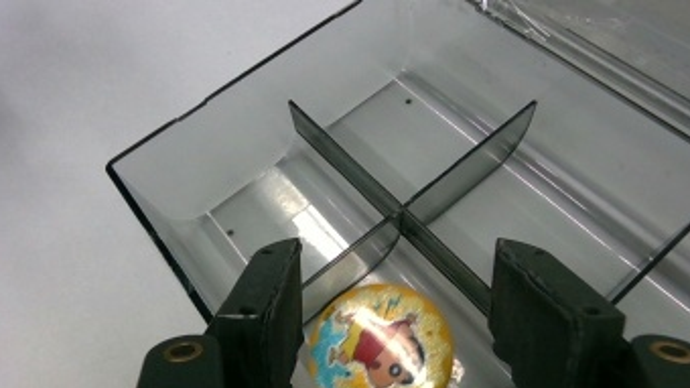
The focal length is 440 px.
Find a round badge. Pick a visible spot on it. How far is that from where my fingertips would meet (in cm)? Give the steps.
Where the fingertips would meet: at (393, 277), depth ≈ 11.2 cm
Round badge: at (382, 338), depth ≈ 12.0 cm
Ahead = object depth - fingertip depth = 12.0 - 11.2 = 0.8 cm
Right of the fingertips ≈ -0.2 cm
Down from the fingertips ≈ 1.7 cm
Total distance = √(ahead² + right² + down²) = √(0.8² + (-0.2)² + 1.7²) = 1.9 cm
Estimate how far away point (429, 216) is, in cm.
14.7
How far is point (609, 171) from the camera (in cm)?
13.8
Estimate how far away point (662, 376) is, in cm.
5.8
